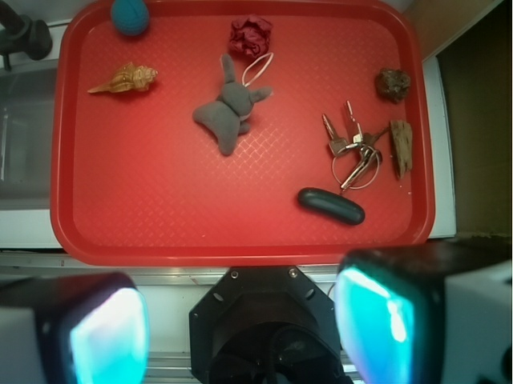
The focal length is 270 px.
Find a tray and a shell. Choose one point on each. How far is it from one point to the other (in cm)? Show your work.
Tray: pixel (160, 217), depth ≈ 28.4 cm
Shell: pixel (126, 79), depth ≈ 27.2 cm
Gap across the image ≈ 15.0 cm
Depth gap = 28.4 − 27.2 = 1.2 cm
Straight-line distance = √(gap across the image² + depth gap²) = √(15.0² + 1.2²) = 15.0 cm
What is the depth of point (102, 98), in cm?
28.9
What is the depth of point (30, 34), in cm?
27.4
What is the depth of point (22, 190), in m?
0.286
